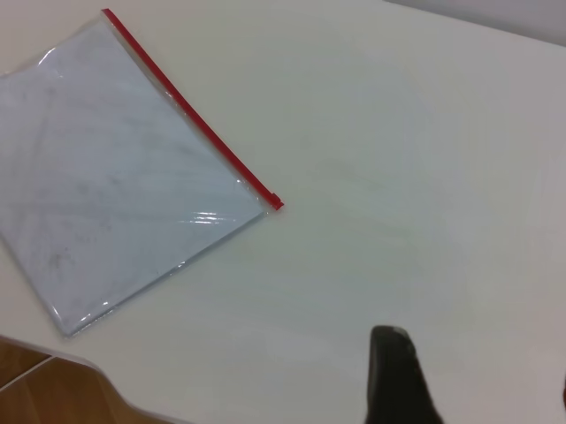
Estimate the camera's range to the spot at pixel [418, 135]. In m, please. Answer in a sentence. The spot at pixel [418, 135] appears at a camera distance of 0.611 metres.
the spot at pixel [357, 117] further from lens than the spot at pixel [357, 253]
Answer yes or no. Yes.
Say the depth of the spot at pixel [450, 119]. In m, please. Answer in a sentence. The estimated depth of the spot at pixel [450, 119] from the camera is 0.628 metres.
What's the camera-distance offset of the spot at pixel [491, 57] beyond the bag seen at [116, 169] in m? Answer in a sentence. The distance from the camera to the spot at pixel [491, 57] minus the distance to the bag seen at [116, 169] comes out to 0.138 metres.
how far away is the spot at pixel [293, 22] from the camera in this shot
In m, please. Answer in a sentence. The range from the camera to the spot at pixel [293, 22] is 0.692 metres.
